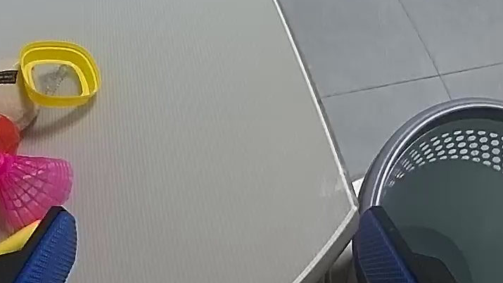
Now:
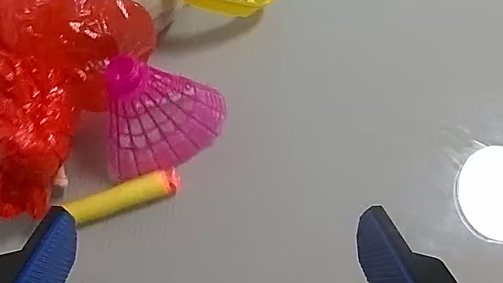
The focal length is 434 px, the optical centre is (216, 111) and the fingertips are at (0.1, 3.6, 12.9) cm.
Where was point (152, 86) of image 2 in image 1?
[17, 168]
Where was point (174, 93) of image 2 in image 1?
[34, 170]
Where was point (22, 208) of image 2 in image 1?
out of view
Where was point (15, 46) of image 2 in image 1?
out of view
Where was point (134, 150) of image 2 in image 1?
[15, 209]
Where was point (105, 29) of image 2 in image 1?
out of view
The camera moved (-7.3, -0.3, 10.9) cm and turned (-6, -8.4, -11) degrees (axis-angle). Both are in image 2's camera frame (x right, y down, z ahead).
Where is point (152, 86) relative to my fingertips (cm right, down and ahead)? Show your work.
In image 1: (17, 168)
Lens distortion: too large to triangulate
Estimated depth ≈ 19.4 cm
Right of the camera = (x − centre x) × depth / focal length = (152 − 216) × 19.4 / 434 = -2.9 cm
Down from the camera = (y − centre y) × depth / focal length = (86 − 111) × 19.4 / 434 = -1.1 cm
Offset = (right, down, depth) − fingertips = (-2.9, -1.1, 19.4) − (0.1, 3.6, 12.9) = (-3.0, -4.7, 6.5) cm
Between the fingers? no
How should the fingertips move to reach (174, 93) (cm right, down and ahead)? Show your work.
In image 1: (34, 170)
Lens distortion: too large to triangulate
Estimated depth ≈ 20.5 cm
Right of the camera = (x − centre x) × depth / focal length = (174 − 216) × 20.5 / 434 = -2.0 cm
Down from the camera = (y − centre y) × depth / focal length = (93 − 111) × 20.5 / 434 = -0.9 cm
Offset = (right, down, depth) − fingertips = (-2.0, -0.9, 20.5) − (0.1, 3.6, 12.9) = (-2.1, -4.5, 7.6) cm
Between the fingers? no
